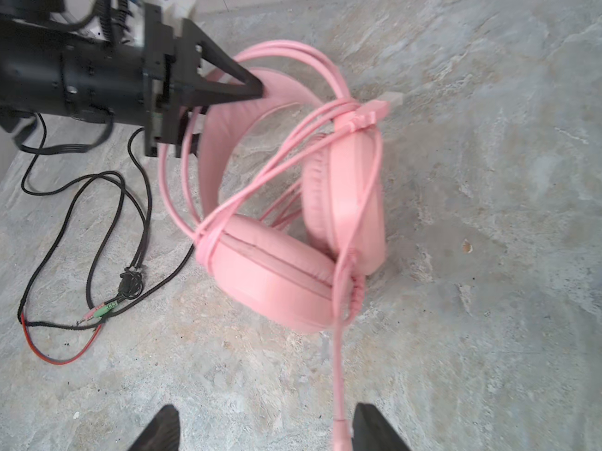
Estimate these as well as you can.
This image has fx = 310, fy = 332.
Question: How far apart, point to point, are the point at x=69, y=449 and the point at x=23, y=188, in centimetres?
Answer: 41.5cm.

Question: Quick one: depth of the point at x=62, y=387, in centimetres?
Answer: 34.0cm.

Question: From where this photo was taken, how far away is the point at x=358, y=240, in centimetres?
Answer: 19.9cm.

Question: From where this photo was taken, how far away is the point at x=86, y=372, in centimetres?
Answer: 33.9cm.

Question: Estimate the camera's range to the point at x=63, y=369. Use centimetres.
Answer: 34.8cm.

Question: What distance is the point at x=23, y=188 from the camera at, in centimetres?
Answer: 49.2cm.

